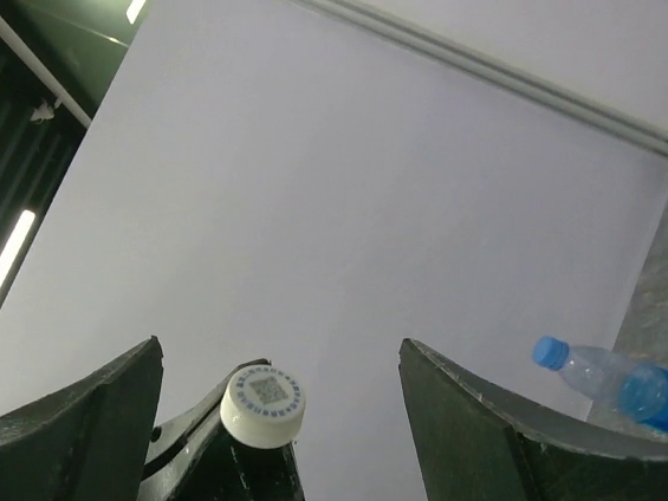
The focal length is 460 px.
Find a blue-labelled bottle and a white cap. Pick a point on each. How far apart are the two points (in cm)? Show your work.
Blue-labelled bottle: at (624, 384), depth ≈ 46.0 cm
White cap: at (264, 401), depth ≈ 16.5 cm
Difference across the image ≈ 35.3 cm
Depth difference = 46.0 - 16.5 = 29.5 cm
Straight-line distance = √(difference across the image² + depth difference²) = √(35.3² + 29.5²) = 46.0 cm
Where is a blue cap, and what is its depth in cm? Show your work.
Location: (551, 351)
Edges: (545, 366), (556, 340)
Span in the image = √((556 - 545)² + (366 - 340)²) = 28 px
Physical span ≈ 2.9 cm
Depth = focal length · physical span / span in the image = 460 · 2.9 / 28 = 47.6 cm
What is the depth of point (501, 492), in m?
0.080
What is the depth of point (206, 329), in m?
0.773
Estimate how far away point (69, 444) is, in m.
0.083
